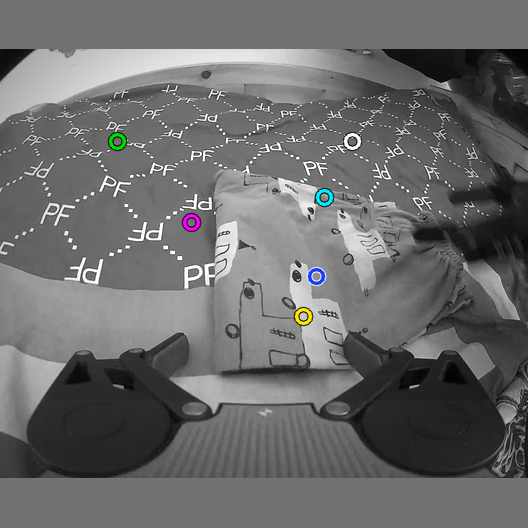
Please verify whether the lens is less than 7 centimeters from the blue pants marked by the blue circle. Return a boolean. False
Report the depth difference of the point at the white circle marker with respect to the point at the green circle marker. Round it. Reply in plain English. The point at the white circle marker is more remote from the camera than the point at the green circle marker by 7 centimeters.
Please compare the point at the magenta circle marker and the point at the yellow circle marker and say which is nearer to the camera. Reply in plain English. Comparing how far the point at the magenta circle marker and the point at the yellow circle marker are from the camera, the nearer is the point at the yellow circle marker.
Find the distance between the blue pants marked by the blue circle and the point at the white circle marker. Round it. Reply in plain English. A string stretched from the blue pants marked by the blue circle to the point at the white circle marker would measure 29 centimeters.
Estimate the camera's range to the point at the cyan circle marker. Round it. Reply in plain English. The distance between the lens and the point at the cyan circle marker is 24 centimeters.
